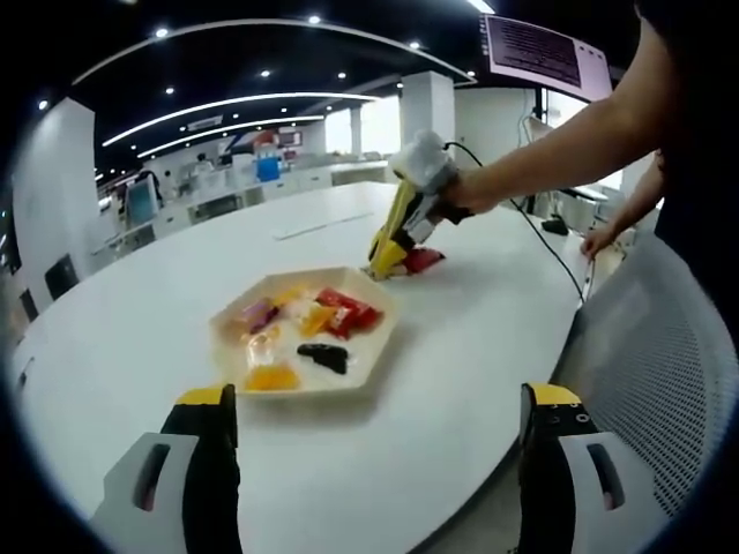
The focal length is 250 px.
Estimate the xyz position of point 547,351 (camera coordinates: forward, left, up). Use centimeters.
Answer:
(21.7, -19.0, -7.8)

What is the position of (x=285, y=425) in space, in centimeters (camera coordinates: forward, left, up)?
(16.5, 7.5, -11.8)

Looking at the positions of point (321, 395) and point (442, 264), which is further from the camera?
point (442, 264)

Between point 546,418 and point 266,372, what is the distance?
0.677ft

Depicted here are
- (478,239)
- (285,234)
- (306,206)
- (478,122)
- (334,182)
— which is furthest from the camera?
(478,122)

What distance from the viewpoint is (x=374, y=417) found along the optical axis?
17.5 cm

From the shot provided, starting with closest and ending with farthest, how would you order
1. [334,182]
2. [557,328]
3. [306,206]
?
[557,328] → [306,206] → [334,182]

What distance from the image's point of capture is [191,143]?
3975 mm

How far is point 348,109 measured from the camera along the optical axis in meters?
4.942

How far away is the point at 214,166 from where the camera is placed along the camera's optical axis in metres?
4.473

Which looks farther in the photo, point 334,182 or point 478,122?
point 478,122

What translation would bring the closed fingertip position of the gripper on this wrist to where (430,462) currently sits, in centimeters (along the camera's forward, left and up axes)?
(1.3, -4.0, -7.9)

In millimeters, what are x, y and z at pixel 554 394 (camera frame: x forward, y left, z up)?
(79, -79, -50)

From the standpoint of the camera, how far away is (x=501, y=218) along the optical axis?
0.669m

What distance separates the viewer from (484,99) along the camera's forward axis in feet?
11.462

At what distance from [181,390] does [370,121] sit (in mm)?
5987

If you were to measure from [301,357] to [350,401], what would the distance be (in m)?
0.068

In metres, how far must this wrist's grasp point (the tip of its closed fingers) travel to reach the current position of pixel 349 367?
0.099

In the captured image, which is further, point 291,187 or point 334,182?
point 334,182

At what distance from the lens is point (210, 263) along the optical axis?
0.454 meters

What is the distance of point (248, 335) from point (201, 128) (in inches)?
260.63

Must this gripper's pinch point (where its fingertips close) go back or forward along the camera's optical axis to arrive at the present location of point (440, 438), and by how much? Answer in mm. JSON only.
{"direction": "forward", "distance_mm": 30}

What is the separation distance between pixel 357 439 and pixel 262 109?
678.1 cm

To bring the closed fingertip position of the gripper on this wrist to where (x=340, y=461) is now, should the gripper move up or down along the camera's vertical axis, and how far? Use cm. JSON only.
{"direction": "down", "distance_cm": 8.0}

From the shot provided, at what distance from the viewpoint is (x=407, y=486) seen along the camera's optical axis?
0.122m

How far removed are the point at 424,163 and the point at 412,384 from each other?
0.850ft

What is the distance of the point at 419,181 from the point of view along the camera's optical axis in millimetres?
297
